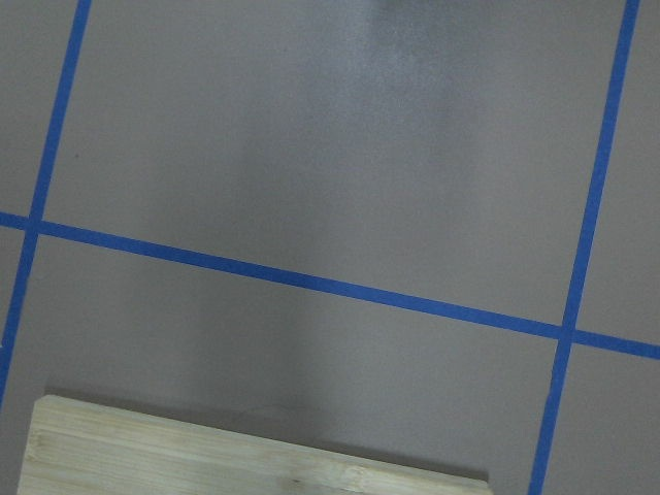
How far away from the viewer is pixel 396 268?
0.350 metres

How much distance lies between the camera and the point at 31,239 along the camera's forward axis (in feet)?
1.153

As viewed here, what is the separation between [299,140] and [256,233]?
7.6 centimetres

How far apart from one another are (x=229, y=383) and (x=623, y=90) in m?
0.362

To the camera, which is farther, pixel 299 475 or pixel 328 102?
pixel 328 102

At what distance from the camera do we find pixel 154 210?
0.352 meters

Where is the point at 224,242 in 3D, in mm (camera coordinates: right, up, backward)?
(-79, 2, -351)

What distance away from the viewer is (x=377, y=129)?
0.352 metres

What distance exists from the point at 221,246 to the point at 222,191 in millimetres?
41

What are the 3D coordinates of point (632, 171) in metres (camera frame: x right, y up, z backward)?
(0.222, 0.055, -0.351)

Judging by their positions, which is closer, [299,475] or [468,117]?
[299,475]

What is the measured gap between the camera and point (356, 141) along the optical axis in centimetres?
35.2

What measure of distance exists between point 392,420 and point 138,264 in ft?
0.715

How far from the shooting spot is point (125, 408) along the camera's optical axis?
34.8 cm

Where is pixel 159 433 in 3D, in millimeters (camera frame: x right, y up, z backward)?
(-120, -131, -332)

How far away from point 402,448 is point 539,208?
0.202 m

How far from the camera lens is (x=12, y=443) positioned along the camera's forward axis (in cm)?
34.7

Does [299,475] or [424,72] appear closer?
[299,475]

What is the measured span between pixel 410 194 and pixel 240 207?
0.126m

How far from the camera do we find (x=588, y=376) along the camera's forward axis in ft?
1.139

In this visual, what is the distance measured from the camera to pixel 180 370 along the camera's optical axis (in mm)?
349
